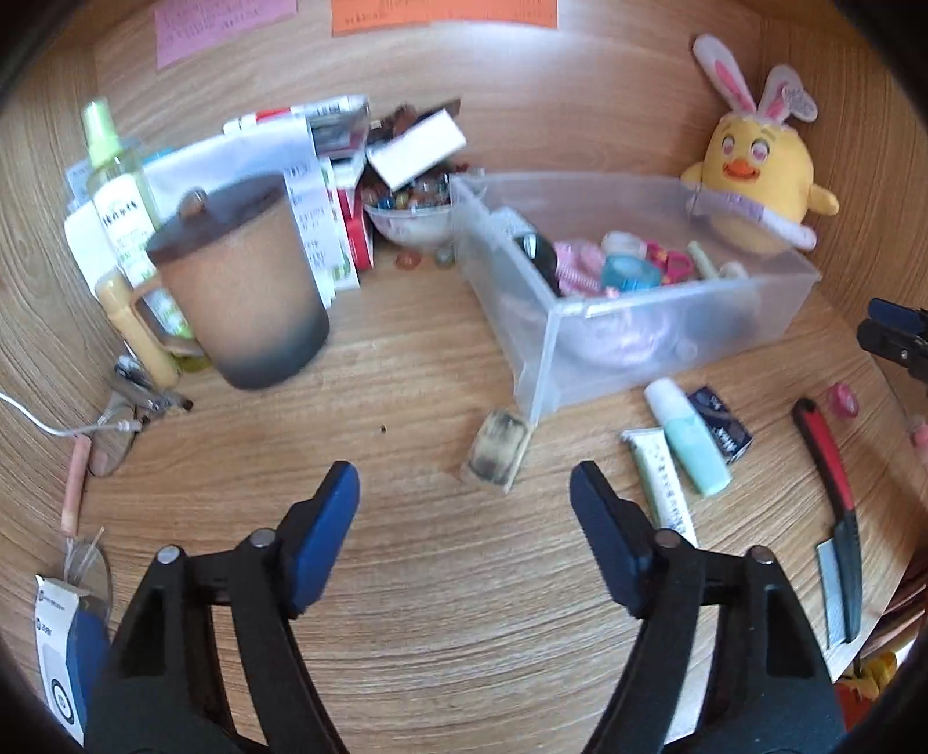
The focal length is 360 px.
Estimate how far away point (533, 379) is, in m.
0.156
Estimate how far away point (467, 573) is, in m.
0.134
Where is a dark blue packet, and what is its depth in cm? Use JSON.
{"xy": [722, 432], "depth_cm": 16.1}
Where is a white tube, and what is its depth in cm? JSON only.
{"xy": [662, 482], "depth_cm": 14.2}
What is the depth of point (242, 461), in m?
0.170
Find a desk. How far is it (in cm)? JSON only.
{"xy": [406, 580], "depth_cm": 13.2}
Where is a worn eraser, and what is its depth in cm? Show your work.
Position in the image: (499, 444)
Endpoints: (475, 437), (522, 458)
Apparent size = √((522 − 475)² + (458 − 437)²) = 51 px
Actual size ≈ 2.4 cm
Distance from the camera = focal length × actual size / apparent size = 360 × 2.4 / 51 = 16.9 cm
